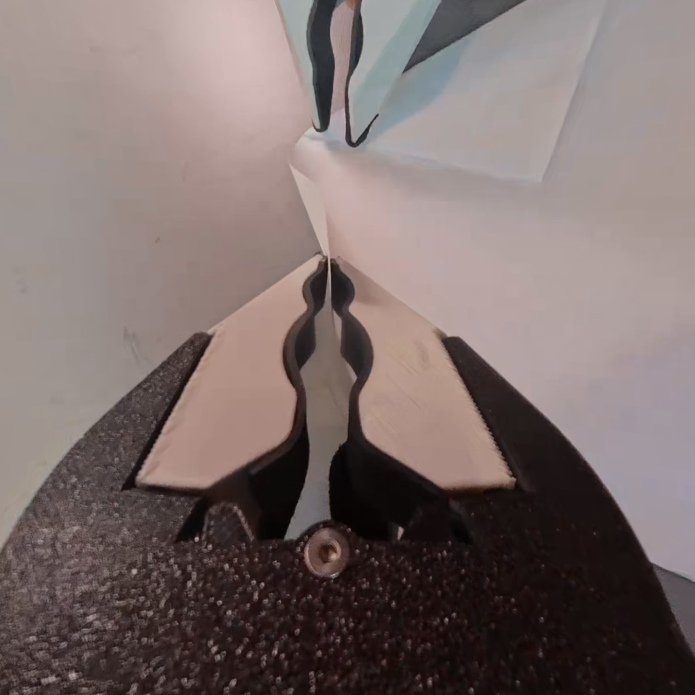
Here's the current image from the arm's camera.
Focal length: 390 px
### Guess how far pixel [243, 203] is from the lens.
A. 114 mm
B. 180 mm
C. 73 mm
B

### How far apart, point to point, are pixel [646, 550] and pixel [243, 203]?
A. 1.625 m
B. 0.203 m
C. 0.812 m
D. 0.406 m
B

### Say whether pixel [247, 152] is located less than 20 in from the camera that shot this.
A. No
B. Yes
B

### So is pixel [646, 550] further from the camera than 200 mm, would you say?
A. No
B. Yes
A

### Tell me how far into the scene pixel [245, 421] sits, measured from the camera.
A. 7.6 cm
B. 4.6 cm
A

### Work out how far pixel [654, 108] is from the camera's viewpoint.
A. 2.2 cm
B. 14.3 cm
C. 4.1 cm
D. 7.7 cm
B

